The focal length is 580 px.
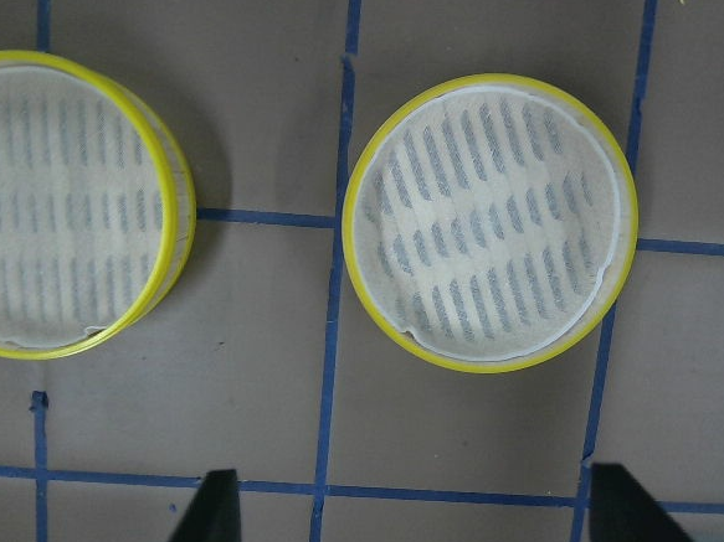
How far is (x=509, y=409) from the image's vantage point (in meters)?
0.510

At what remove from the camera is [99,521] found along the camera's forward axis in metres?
0.519

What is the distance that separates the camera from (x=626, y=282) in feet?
1.624

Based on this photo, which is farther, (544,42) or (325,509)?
(325,509)

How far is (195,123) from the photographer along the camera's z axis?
1.536 ft

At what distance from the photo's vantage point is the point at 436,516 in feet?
1.717

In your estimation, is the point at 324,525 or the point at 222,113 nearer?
the point at 222,113

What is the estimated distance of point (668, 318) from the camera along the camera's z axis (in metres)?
0.500

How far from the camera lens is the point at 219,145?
47.1cm

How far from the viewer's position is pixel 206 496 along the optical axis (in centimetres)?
13.1

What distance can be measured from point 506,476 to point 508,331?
0.144 meters

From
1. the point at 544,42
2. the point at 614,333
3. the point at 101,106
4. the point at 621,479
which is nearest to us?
the point at 621,479

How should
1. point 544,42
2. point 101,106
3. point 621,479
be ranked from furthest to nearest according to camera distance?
1. point 544,42
2. point 101,106
3. point 621,479

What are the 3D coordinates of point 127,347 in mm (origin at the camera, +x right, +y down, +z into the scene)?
(-200, 66, 495)

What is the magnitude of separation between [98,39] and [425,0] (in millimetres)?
260

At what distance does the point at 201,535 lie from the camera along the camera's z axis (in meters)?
0.116

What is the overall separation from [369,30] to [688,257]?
1.081ft

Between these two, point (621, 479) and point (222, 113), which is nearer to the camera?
point (621, 479)

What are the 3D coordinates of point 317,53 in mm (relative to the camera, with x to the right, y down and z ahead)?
(-36, -174, 462)

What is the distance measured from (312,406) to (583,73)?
0.360m

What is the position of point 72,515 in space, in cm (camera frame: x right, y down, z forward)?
(-25.9, 22.0, 51.8)

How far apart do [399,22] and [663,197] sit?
0.264 meters

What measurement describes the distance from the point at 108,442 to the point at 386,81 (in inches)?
15.39
